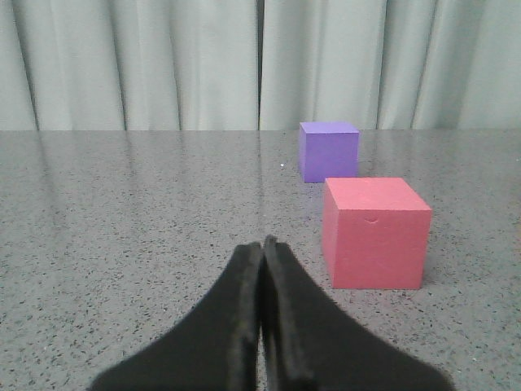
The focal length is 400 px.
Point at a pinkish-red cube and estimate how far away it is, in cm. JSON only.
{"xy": [377, 219], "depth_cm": 25.7}
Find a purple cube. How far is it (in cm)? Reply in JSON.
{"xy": [328, 144], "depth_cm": 45.1}
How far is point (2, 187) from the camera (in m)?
0.458
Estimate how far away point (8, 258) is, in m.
0.315
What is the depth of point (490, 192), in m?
0.436
